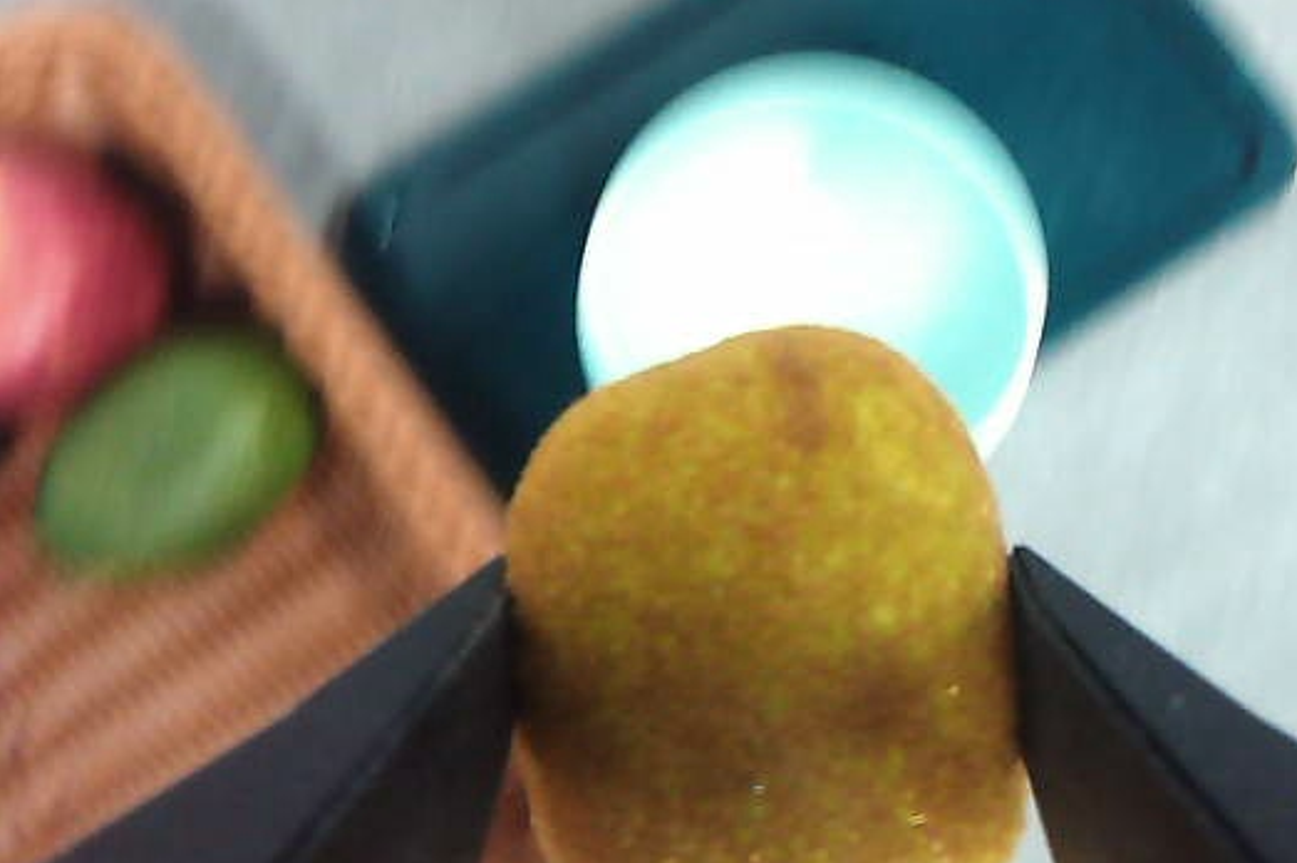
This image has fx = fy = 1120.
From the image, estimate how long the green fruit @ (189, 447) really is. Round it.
8 centimetres
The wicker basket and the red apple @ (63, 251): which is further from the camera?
The wicker basket
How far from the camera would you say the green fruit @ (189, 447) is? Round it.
29 centimetres
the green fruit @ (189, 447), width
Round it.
5 centimetres
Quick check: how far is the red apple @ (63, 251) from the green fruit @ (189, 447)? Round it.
6 centimetres
